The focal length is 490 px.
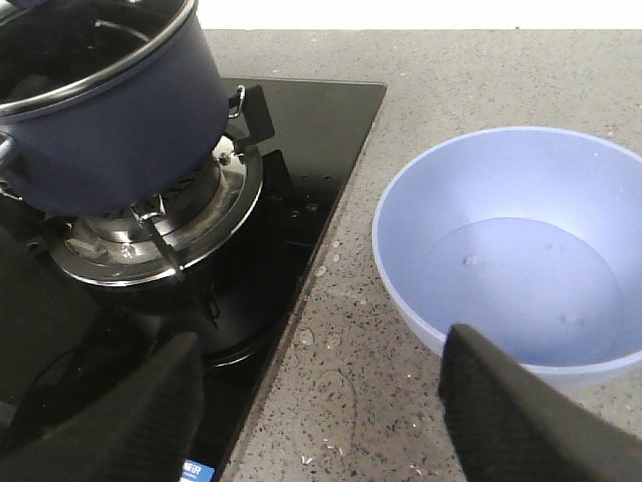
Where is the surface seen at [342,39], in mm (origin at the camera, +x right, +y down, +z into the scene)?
(19, -202, 522)

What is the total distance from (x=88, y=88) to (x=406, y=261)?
0.627 ft

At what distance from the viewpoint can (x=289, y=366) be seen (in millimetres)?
289

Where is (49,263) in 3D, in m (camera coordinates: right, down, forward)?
(-0.207, 0.025, 0.373)

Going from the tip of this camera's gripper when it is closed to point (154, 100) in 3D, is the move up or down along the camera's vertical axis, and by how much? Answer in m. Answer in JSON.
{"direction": "up", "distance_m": 0.103}

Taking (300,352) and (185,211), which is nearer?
(300,352)

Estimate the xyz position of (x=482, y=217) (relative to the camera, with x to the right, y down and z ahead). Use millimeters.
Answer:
(98, -8, 306)

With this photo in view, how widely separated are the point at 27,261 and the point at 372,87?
319 mm

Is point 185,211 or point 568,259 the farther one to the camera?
point 185,211

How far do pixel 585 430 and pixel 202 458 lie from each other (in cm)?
23.1

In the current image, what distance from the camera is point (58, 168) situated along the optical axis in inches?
10.71

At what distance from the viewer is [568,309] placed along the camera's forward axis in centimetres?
26.5

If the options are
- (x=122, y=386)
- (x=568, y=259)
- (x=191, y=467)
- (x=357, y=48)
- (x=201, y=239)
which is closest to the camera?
(x=122, y=386)

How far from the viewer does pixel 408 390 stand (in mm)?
267

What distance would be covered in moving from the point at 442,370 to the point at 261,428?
7.17 inches

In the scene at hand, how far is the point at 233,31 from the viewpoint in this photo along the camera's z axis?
57.7 centimetres

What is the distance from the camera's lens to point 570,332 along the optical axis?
258mm

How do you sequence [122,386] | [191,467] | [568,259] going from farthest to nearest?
[568,259], [191,467], [122,386]

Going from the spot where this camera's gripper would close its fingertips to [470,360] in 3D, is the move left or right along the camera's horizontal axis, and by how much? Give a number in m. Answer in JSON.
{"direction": "right", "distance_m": 0.028}

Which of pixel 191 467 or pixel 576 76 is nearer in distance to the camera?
pixel 191 467

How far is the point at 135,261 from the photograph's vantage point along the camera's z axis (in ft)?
1.140

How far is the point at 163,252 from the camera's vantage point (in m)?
0.323

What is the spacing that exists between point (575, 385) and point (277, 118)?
0.325m

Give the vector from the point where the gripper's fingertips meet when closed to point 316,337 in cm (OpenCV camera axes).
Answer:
(-0.6, 3.3, 18.1)

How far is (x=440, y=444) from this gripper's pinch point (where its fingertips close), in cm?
16.0

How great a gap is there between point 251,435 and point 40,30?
0.256m

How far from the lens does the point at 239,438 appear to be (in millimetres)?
267
